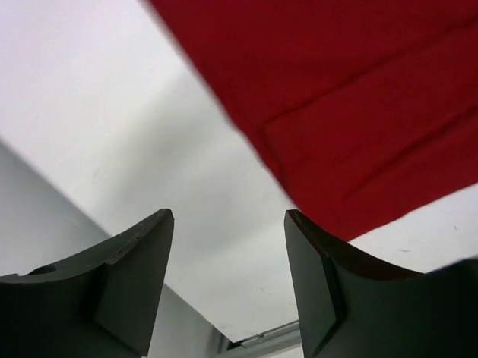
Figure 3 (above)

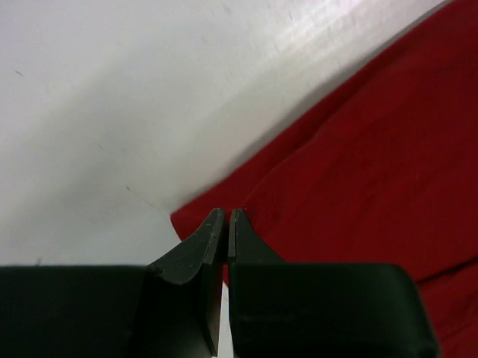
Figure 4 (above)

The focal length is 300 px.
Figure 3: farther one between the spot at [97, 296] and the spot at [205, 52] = the spot at [205, 52]
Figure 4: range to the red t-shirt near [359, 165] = 20.5 centimetres
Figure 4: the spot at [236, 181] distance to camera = 19.9 centimetres
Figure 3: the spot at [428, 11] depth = 18.0 centimetres
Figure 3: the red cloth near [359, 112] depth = 21.3 centimetres
